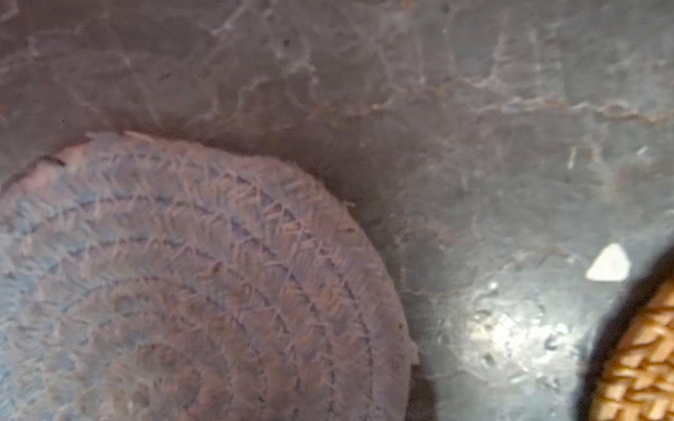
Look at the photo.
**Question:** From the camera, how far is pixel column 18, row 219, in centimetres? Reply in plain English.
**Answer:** Pixel column 18, row 219 sits 9.0 centimetres from the camera.

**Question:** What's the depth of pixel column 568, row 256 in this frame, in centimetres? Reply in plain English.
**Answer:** Pixel column 568, row 256 has a depth from the camera of 8.7 centimetres.

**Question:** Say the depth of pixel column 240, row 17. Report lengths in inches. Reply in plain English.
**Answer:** In camera coordinates, pixel column 240, row 17 has a depth of 3.2 inches.

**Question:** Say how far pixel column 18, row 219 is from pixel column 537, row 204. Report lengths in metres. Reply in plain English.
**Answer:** The Euclidean distance from pixel column 18, row 219 to pixel column 537, row 204 measures 0.112 metres.

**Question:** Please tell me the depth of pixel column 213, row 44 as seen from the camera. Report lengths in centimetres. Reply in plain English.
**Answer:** The depth of pixel column 213, row 44 is 8.2 centimetres.

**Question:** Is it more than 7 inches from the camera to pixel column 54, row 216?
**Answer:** no

